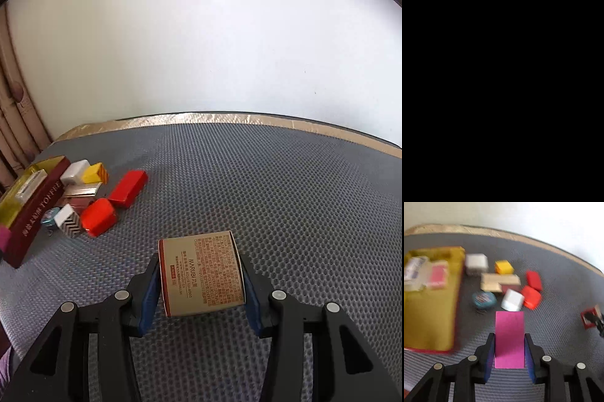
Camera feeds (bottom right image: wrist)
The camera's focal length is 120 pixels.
Q: Does the yellow box at (503,267) measure less than 0.082m from side to side? Reply YES or NO.
A: YES
